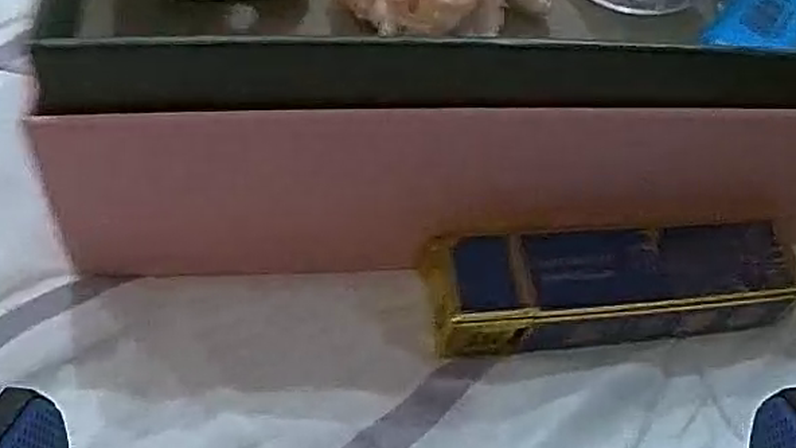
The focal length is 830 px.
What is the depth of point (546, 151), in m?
0.142
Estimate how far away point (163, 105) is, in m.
0.124
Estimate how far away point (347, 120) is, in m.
0.130
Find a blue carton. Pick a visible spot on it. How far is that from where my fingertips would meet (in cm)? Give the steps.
Where the fingertips would meet: pixel (399, 371), depth: about 13.1 cm
Blue carton: pixel (611, 288), depth: about 15.4 cm
Ahead = object depth - fingertip depth = 15.4 - 13.1 = 2.3 cm
Right of the fingertips: about 4.0 cm
Down from the fingertips: about -0.9 cm
Total distance = sqrt(ahead^2 + right^2 + down^2) = sqrt(2.3^2 + 4.0^2 + (-0.9)^2) = 4.7 cm
